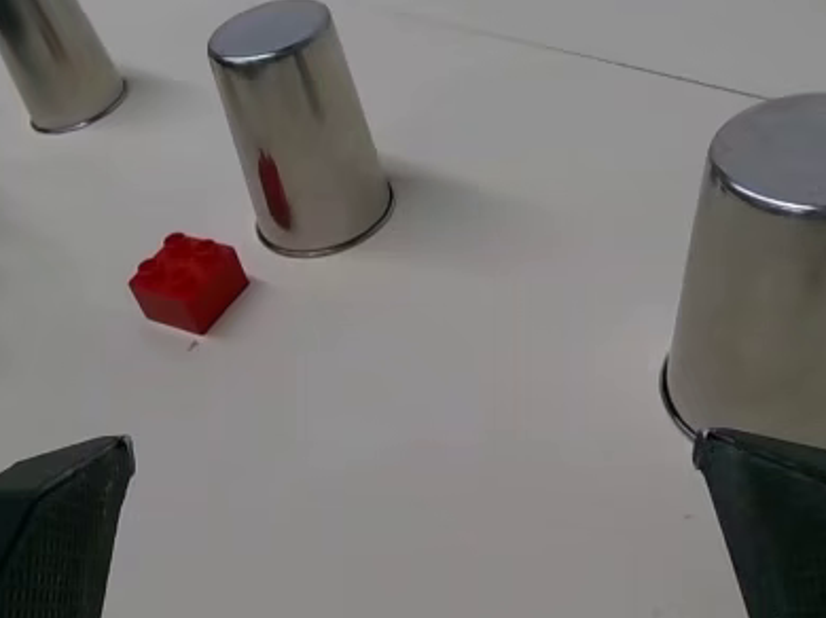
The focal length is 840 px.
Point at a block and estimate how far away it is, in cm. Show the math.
Position in the image: (185, 288)
Endpoints: (152, 321), (221, 243)
Span in the image = √((221 - 152)² + (321 - 243)²) = 104 px
Real span ≈ 4.0 cm
Depth = focal length · real span / span in the image = 840 · 4.0 / 104 = 32.3 cm
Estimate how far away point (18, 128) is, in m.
0.470
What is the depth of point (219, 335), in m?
0.306
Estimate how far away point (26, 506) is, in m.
0.074
